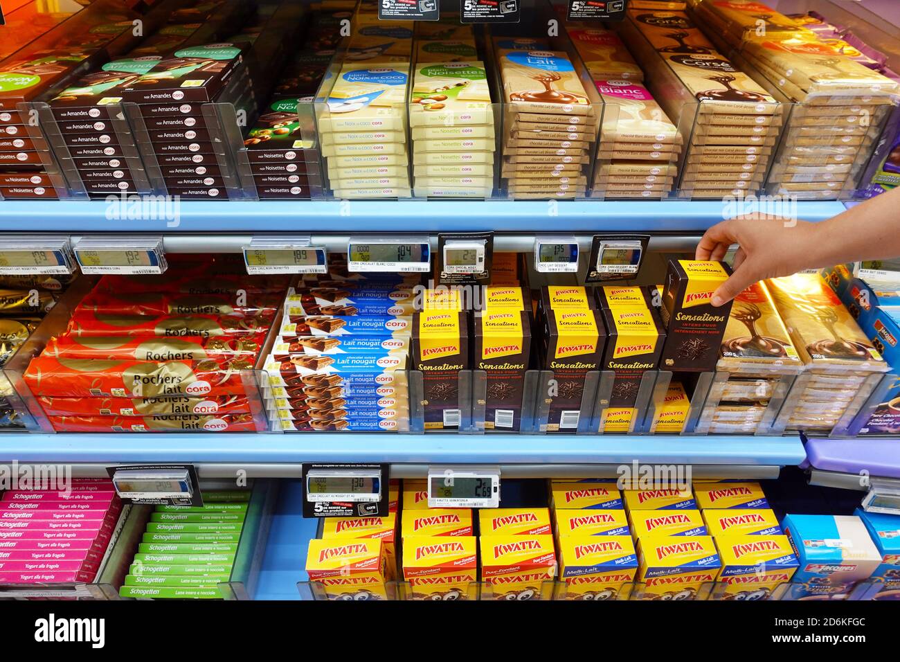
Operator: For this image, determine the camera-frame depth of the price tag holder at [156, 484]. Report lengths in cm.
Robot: 73.5
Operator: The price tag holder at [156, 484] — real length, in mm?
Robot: 85
